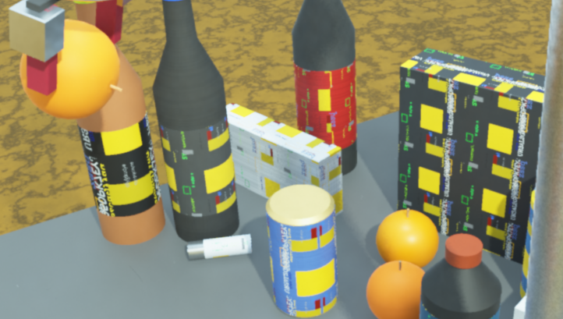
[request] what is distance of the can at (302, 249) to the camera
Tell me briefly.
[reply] 73.8 cm, roughly.
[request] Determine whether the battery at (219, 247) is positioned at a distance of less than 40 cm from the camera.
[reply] No.
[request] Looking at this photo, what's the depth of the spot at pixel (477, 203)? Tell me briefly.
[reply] 83.7 cm.
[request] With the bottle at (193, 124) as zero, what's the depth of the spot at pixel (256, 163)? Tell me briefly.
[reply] 13.6 cm.
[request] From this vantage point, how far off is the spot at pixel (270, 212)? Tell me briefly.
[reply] It's 74.0 cm away.
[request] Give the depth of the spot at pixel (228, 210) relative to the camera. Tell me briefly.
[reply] Depth: 89.5 cm.
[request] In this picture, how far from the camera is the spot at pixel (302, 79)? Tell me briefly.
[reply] Approximately 94.6 cm.
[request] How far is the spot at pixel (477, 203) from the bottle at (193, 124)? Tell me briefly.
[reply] I get 31.3 cm.
